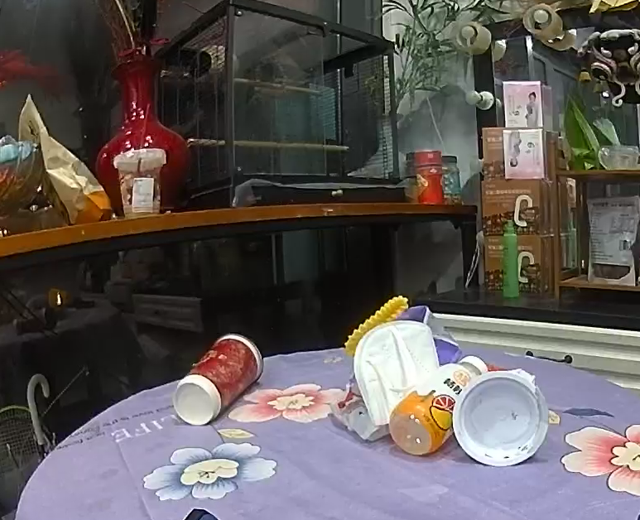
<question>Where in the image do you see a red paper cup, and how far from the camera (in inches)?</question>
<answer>(218, 379), 26 inches</answer>
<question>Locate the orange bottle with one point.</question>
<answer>(425, 419)</answer>
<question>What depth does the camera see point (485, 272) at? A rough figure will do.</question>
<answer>58 inches</answer>
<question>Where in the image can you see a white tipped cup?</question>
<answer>(502, 419)</answer>
